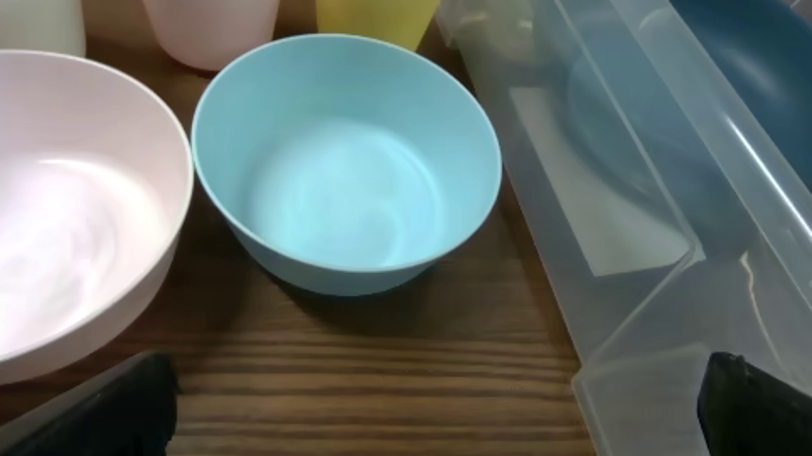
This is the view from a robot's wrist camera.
**Question:** How far is the light blue bowl near (347, 148) displaced sideways from the gripper fingers? (in centimetres) No need to be exact. Return JSON. Use signs: + is right.
**Answer:** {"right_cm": -4}

**Question:** How much more forward travel do the fingers need to be level with the light blue bowl near (347, 148)? (in centimetres) No need to be exact. Return JSON.
**Answer:** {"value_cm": 18}

